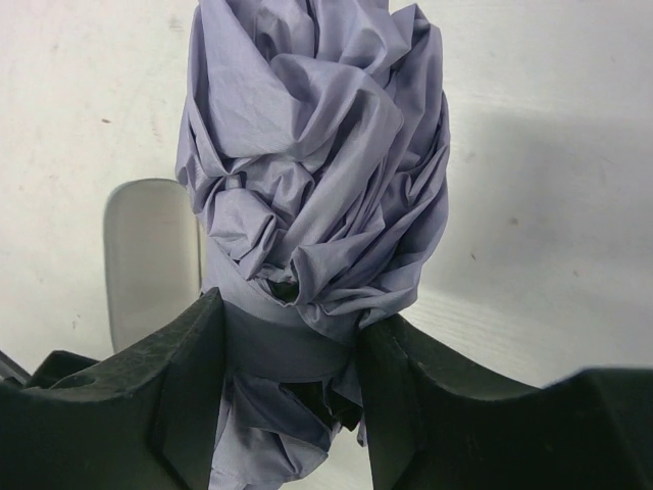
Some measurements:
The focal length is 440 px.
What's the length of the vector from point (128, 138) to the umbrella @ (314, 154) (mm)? Approximately 393 millimetres
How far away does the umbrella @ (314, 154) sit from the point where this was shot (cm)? Approximately 9.6 centimetres
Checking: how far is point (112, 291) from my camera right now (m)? Approximately 0.332 metres
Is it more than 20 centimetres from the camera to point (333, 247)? Nope
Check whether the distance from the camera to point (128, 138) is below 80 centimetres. Yep
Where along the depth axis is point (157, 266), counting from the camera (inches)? Approximately 14.1 inches
